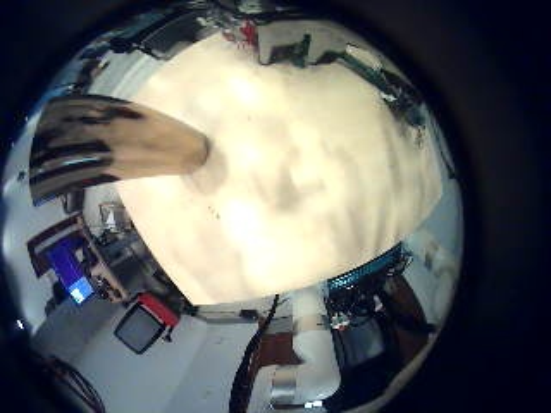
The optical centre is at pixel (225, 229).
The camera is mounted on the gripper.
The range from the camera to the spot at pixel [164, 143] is 13.5 cm.
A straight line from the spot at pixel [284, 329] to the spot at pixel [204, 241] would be 166.8 cm long.
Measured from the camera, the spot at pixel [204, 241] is 33.0 cm away.
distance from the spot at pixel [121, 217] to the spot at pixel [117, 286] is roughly 103.0 cm
